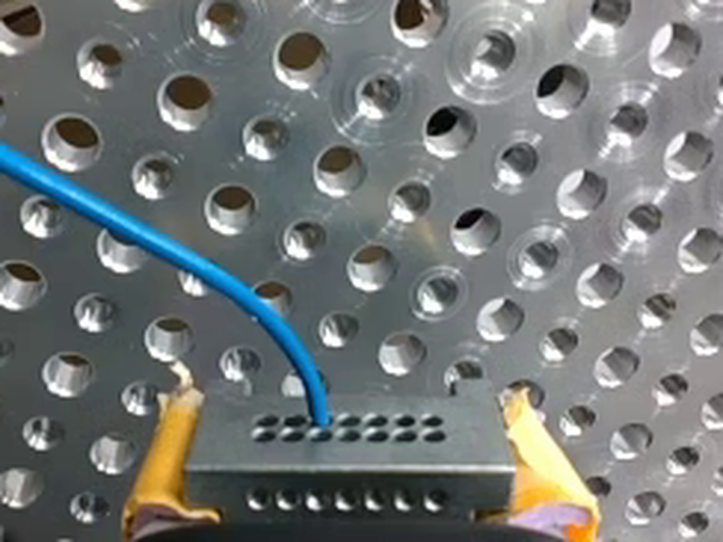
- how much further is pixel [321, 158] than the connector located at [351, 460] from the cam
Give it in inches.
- Approx. 1.9 in
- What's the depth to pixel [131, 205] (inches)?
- Approx. 6.0 in
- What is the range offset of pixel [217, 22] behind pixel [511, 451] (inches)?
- Approx. 1.2 in
